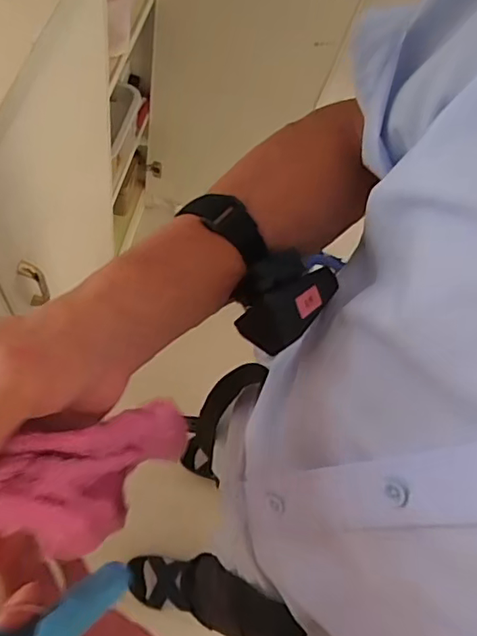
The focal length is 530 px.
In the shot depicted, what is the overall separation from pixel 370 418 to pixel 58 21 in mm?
588

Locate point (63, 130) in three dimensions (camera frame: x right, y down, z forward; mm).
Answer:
(-268, -286, 750)

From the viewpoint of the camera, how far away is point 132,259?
11.16 inches

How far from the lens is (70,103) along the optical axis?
0.71 m

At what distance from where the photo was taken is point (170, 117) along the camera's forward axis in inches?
49.24

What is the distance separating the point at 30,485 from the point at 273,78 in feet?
3.84

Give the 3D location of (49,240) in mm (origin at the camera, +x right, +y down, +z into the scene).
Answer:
(-324, -134, 852)

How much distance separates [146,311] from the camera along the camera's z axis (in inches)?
10.89

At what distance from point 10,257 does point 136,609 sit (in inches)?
30.96

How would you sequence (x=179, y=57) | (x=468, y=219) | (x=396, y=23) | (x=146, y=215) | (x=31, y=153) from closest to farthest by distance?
(x=468, y=219) → (x=396, y=23) → (x=31, y=153) → (x=179, y=57) → (x=146, y=215)

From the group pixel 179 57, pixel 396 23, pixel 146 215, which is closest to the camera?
pixel 396 23

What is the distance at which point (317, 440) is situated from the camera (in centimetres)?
29.9

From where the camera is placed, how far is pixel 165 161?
1.36 metres

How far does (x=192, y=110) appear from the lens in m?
1.25

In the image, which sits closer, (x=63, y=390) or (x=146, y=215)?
(x=63, y=390)

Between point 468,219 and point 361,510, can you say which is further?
point 361,510

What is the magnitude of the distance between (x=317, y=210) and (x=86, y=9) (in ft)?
1.48

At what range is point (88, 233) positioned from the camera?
3.017 ft

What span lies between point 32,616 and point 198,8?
1.05 meters

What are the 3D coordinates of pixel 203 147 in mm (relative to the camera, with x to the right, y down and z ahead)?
(-100, -452, 1362)

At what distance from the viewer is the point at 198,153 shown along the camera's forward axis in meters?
1.37

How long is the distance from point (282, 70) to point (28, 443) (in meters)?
1.15

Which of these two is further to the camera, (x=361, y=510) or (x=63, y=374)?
(x=361, y=510)
